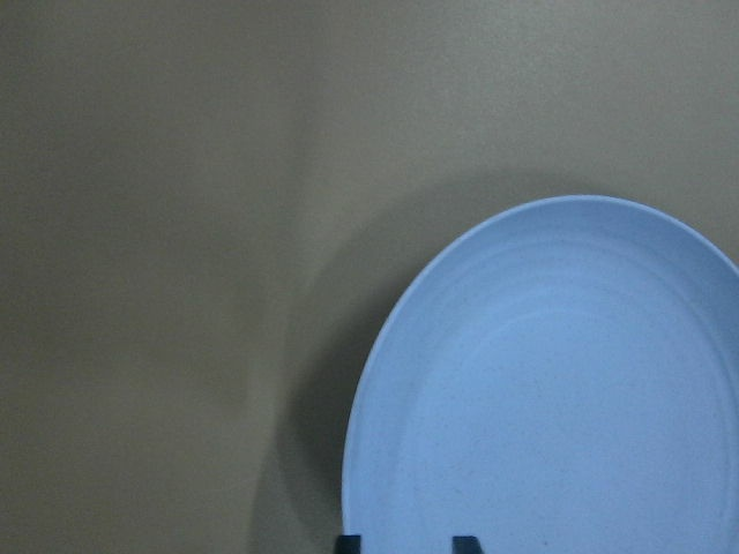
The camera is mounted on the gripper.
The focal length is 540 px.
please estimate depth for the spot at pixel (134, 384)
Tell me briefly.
Maybe 20.6 cm.
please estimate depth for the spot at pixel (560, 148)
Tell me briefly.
Maybe 24.7 cm.
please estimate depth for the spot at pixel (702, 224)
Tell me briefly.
Maybe 26.5 cm.
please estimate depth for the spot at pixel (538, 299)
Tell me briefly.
Maybe 23.4 cm.
